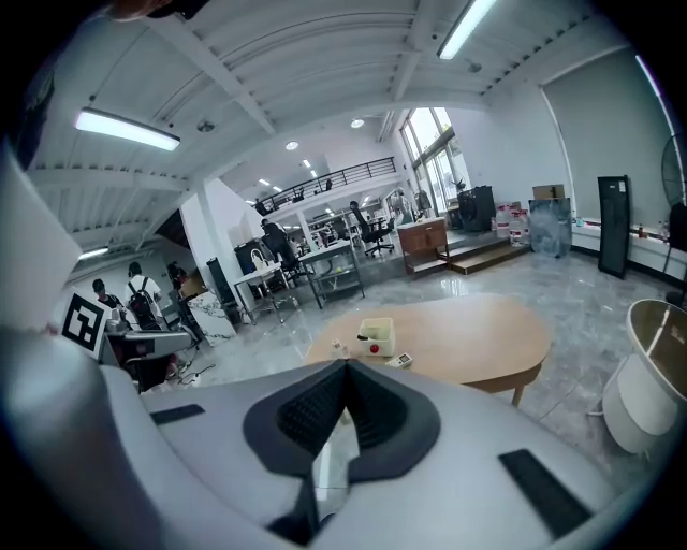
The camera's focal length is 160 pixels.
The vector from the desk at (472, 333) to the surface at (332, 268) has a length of 2.00 m.
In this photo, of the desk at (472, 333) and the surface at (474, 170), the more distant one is the surface at (474, 170).
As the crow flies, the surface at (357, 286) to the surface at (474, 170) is 3.80 m.
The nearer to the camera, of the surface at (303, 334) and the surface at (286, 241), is the surface at (303, 334).
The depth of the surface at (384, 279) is 2.55 m.
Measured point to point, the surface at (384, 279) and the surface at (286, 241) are 1.70 m apart.
